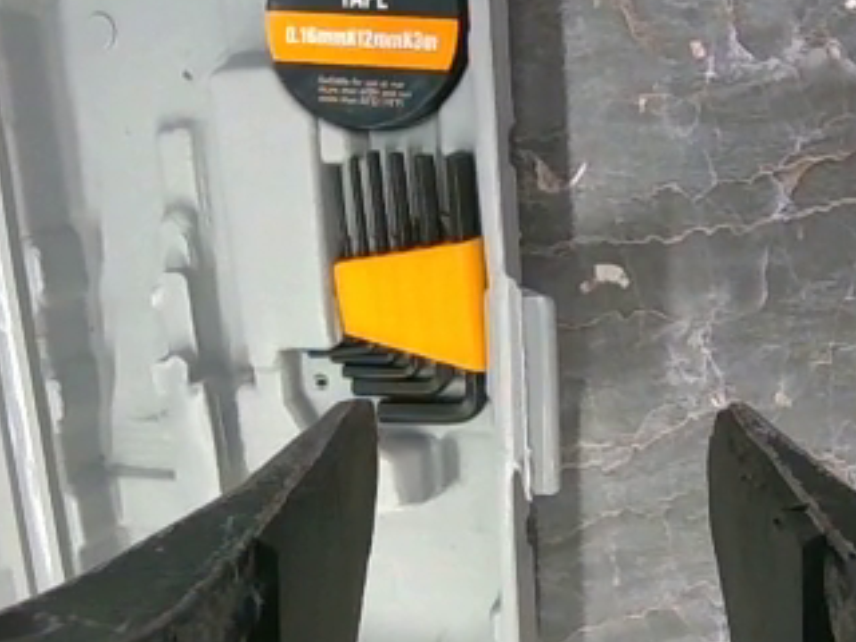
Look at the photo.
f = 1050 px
1. Is the target, the tool kit case at column 28, row 231, left or right of where the fingers are?
left
2. Looking down the gripper's axis, how far ahead of the tips is the tool kit case at column 28, row 231?
90 mm
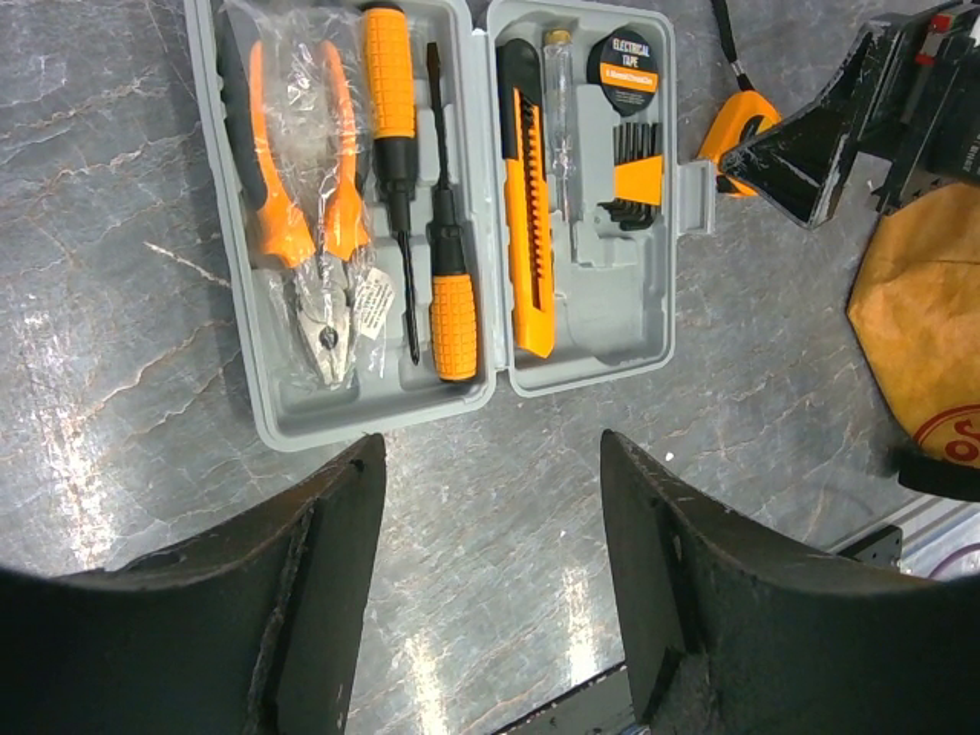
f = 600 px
3. Is the target, the screwdriver at column 454, row 307, left or right of where the fingers are?
left
4. Looking down the gripper's axis, how far ahead of the tips is the screwdriver at column 454, row 307?
134 mm
